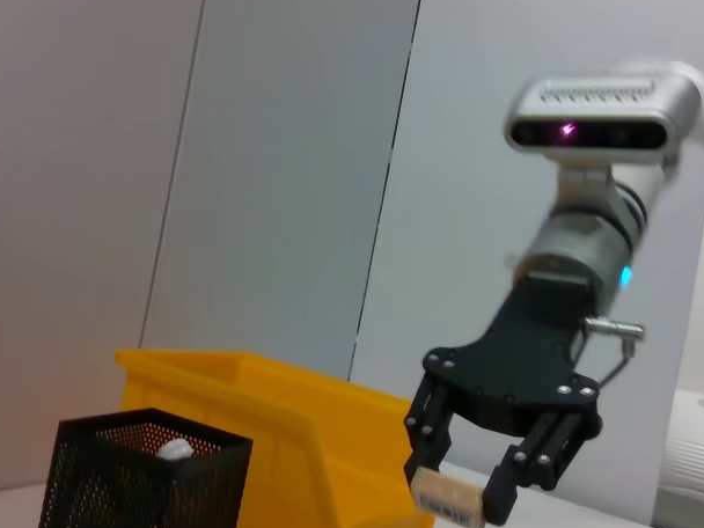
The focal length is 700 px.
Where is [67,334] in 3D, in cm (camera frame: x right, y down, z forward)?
(-22.6, 5.6, 56.5)

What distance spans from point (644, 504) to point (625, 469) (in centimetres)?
4.2

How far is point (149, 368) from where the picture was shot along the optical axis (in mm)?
499

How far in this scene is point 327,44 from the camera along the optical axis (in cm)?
82.1

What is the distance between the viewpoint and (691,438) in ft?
8.620

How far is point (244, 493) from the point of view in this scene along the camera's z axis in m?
0.448

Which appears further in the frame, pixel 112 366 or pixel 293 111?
pixel 293 111

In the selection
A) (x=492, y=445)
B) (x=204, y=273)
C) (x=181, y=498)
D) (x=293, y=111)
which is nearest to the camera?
(x=181, y=498)

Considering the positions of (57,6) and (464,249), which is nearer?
(57,6)

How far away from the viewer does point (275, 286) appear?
0.796 meters

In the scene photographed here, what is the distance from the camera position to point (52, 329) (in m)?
0.552

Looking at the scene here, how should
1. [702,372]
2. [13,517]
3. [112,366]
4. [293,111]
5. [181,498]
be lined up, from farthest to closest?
1. [702,372]
2. [293,111]
3. [112,366]
4. [13,517]
5. [181,498]

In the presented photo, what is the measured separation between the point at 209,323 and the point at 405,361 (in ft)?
1.102

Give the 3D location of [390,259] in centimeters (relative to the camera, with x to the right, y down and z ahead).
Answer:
(5.4, -0.6, 97.7)

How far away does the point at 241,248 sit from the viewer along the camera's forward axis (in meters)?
0.735

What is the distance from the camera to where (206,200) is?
26.72 inches

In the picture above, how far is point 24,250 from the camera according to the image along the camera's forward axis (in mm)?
523

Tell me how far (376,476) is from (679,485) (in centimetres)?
246.1

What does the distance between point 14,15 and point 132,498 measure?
349mm

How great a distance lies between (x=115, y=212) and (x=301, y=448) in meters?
0.279

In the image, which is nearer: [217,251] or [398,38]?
[217,251]

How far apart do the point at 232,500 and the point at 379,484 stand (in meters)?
0.186

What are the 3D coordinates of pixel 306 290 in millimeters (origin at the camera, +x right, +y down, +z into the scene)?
(-55, 32, 853)
